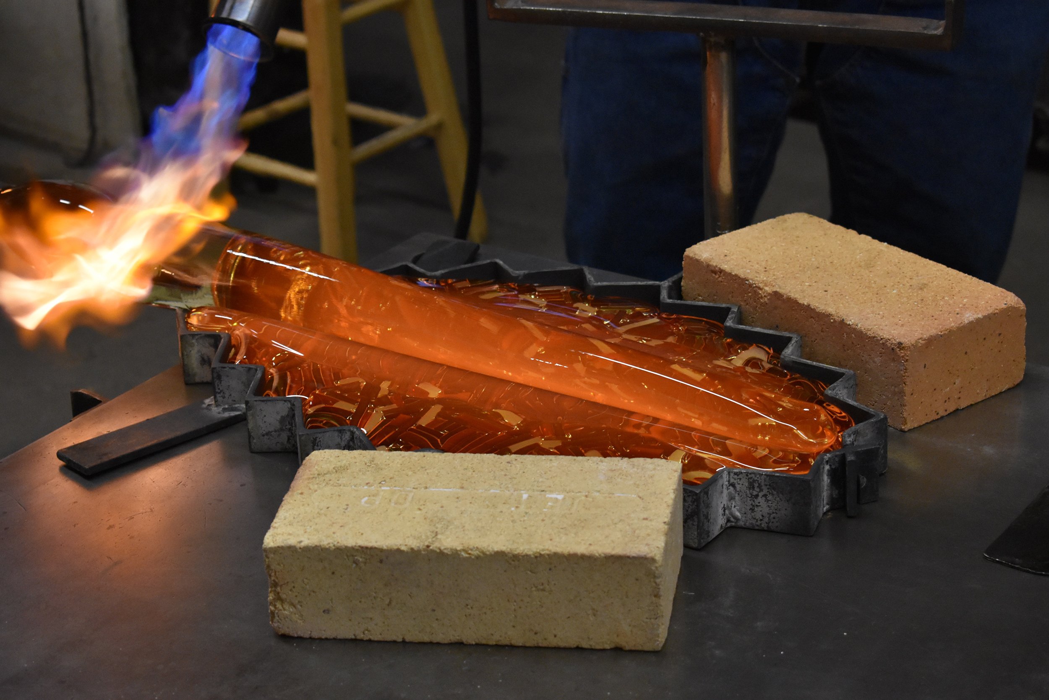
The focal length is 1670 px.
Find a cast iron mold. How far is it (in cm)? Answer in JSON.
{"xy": [703, 502], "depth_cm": 95.9}
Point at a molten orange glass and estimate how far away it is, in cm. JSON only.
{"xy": [465, 404], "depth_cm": 106.0}
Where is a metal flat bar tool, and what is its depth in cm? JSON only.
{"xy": [148, 436], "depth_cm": 107.4}
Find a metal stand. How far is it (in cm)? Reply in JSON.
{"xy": [720, 133], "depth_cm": 114.8}
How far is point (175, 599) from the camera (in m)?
0.949
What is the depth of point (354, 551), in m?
0.902
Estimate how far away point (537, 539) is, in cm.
89.8
